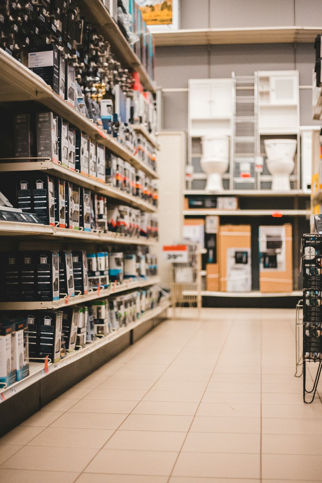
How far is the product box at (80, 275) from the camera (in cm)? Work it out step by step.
Edge pixels: (78, 250), (82, 294)
Actual span ≈ 29.1 cm
Span in the image = √((82 - 78)² + (294 - 250)²) = 44 px
Focal length ≈ 530 px
Depth = focal length × actual span / span in the image = 530 × 29.1 / 44 = 350.5 cm
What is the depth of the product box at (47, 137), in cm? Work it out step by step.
Edge pixels: (51, 111), (52, 161)
Actual span ≈ 27.7 cm
Span in the image = √((52 - 51)² + (161 - 111)²) = 50 px
Depth = focal length × actual span / span in the image = 530 × 27.7 / 50 = 293.6 cm
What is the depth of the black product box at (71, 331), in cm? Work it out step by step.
Edge pixels: (71, 306), (67, 351)
Actual span ≈ 28.4 cm
Span in the image = √((71 - 67)² + (351 - 306)²) = 45 px
Depth = focal length × actual span / span in the image = 530 × 28.4 / 45 = 334.5 cm
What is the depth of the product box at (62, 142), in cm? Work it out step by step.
Edge pixels: (62, 119), (62, 165)
Actual span ≈ 27.3 cm
Span in the image = 165 - 119 = 46 px
Depth = focal length × actual span / span in the image = 530 × 27.3 / 46 = 314.5 cm
